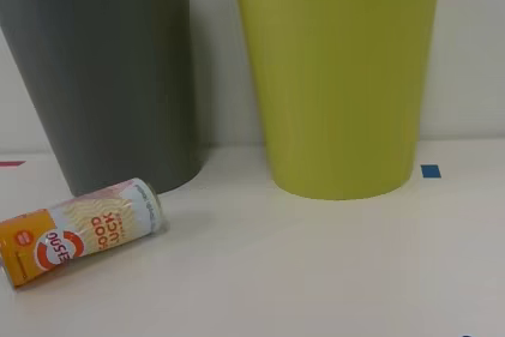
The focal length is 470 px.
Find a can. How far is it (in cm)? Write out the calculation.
Position in the image: (82, 232)
Opposite edges: (67, 201), (88, 255)
Size in the image = sqrt((88 - 67)^2 + (255 - 201)^2) = 58 px
True size ≈ 4.9 cm
Distance from the camera = focal length * true size / size in the image = 470 * 4.9 / 58 = 39.7 cm
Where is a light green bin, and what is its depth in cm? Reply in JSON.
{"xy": [340, 62], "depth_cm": 40.0}
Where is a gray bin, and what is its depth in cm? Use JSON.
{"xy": [113, 74], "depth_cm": 44.1}
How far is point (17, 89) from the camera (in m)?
0.637
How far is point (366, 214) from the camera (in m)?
0.440
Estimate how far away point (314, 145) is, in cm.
44.6
